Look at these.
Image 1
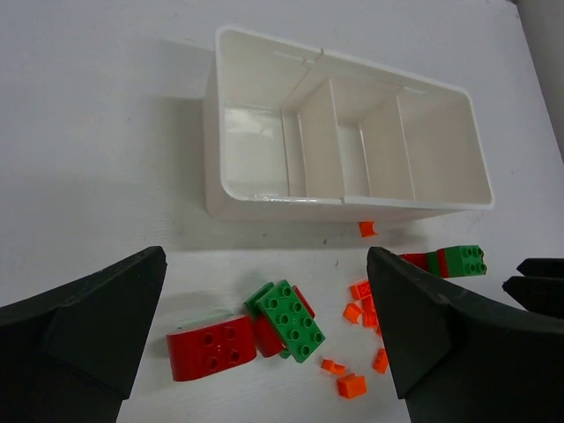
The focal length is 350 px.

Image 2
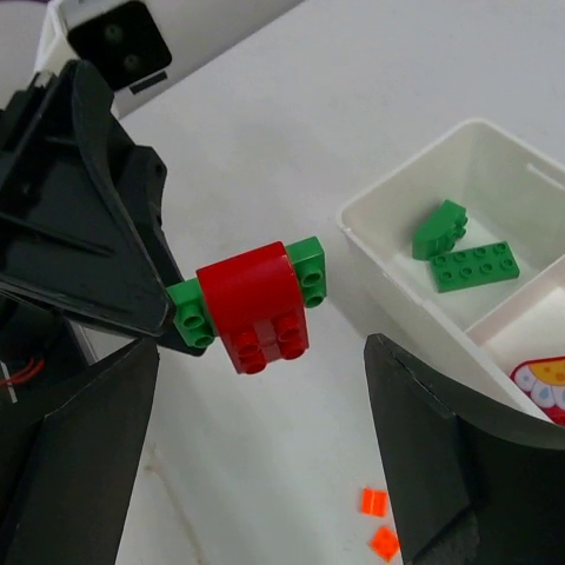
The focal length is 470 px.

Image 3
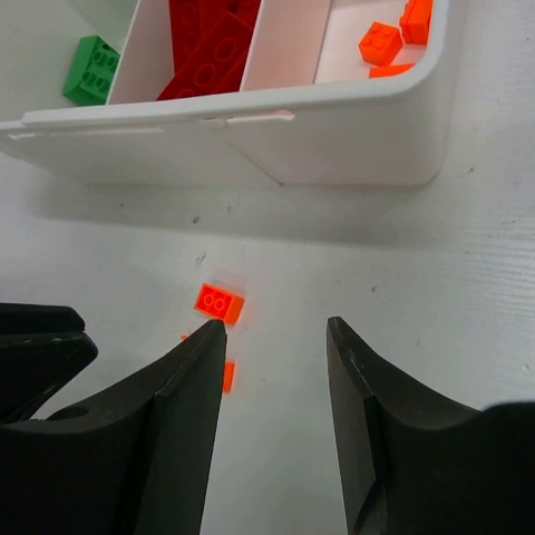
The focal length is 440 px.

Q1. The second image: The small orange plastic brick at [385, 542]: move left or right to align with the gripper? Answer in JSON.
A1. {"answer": "left"}

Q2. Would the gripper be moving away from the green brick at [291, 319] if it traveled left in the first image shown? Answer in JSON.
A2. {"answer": true}

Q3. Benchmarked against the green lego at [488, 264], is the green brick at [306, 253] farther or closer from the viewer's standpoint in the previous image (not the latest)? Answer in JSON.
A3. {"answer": "closer"}

